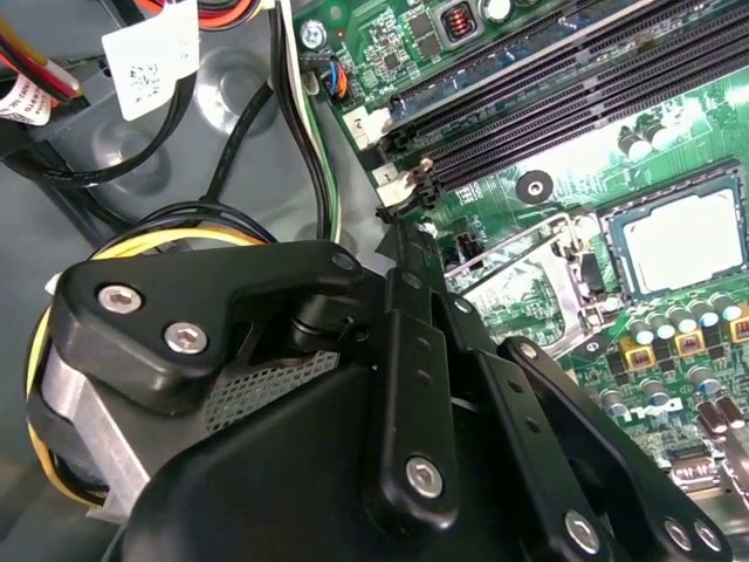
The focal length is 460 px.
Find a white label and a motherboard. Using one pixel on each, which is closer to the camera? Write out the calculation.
White label: at (152, 53), depth ≈ 7.4 cm
Motherboard: at (563, 139), depth ≈ 14.3 cm
Compare the depths: 7.4 < 14.3
Answer: white label
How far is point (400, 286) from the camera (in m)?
0.12
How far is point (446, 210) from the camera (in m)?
0.17
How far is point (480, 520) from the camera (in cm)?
6.9
